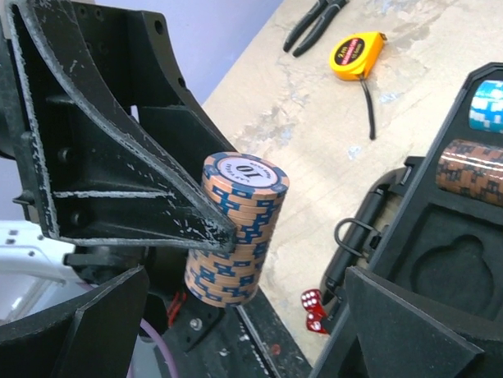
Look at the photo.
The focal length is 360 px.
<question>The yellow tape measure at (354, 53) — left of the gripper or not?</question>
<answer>No.</answer>
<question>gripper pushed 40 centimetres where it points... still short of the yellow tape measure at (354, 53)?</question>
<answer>No.</answer>
